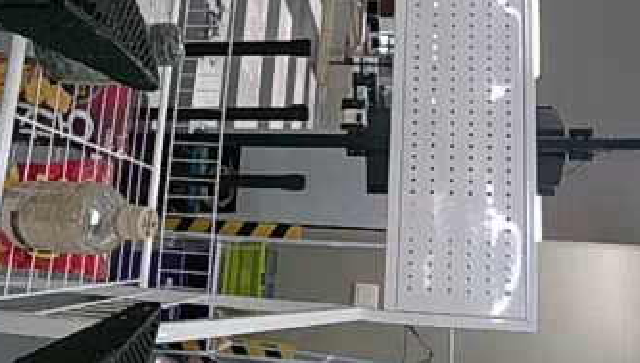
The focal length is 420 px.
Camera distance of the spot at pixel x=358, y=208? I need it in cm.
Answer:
225.6 cm.
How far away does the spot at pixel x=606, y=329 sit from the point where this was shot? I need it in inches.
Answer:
75.7 in.
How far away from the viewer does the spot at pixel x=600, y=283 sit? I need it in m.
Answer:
1.969 m.
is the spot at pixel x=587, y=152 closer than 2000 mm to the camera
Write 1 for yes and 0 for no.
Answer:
1
